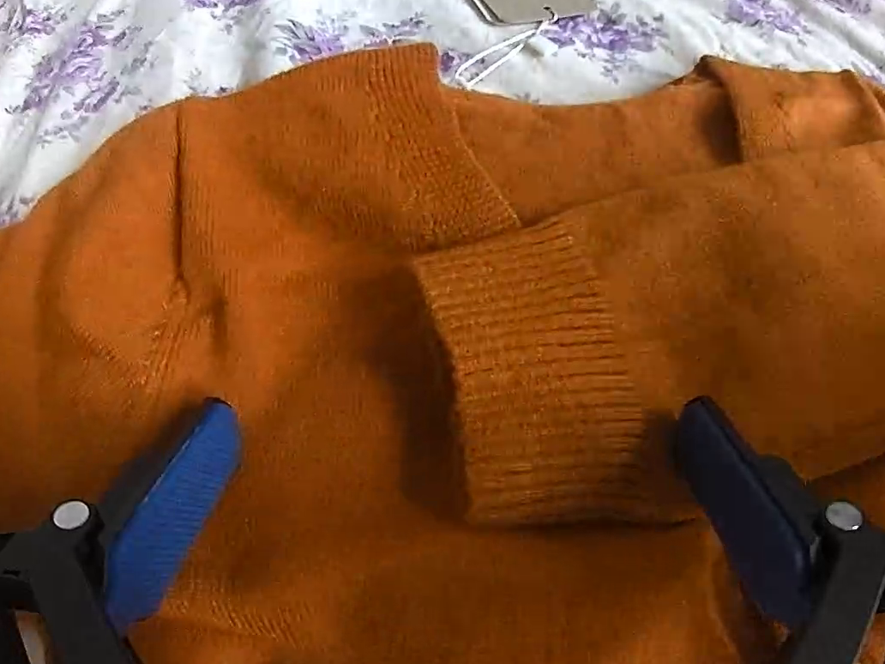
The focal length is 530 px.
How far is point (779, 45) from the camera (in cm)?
19.7
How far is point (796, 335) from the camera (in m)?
0.107
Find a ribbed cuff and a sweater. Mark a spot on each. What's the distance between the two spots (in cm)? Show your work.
Ribbed cuff: pixel (560, 443), depth ≈ 9.8 cm
Sweater: pixel (455, 582), depth ≈ 8.7 cm
Difference in the image plane ≈ 3.3 cm
Depth difference = 9.8 − 8.7 = 1.1 cm
Distance = √(difference in the image plane² + depth difference²) = √(3.3² + 1.1²) = 3.5 cm
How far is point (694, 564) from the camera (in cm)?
8.5
